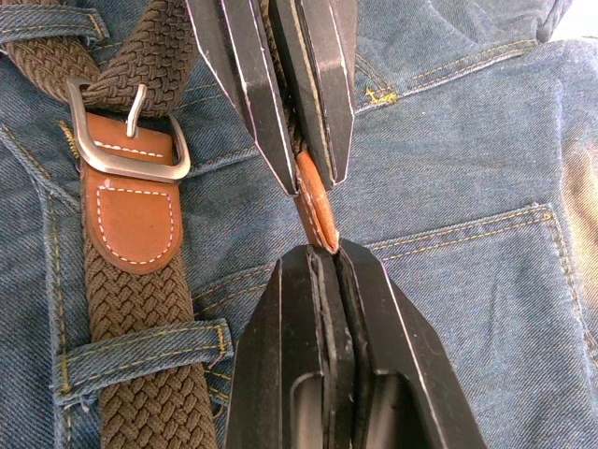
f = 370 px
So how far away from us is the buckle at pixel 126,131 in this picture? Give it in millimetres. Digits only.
139
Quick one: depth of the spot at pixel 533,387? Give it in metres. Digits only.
0.180
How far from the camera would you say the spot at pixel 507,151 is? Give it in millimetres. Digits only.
217
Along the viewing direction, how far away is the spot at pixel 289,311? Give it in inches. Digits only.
2.6
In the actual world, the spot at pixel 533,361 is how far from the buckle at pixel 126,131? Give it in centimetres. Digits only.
21.9
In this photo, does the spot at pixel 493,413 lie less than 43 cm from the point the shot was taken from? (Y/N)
Y
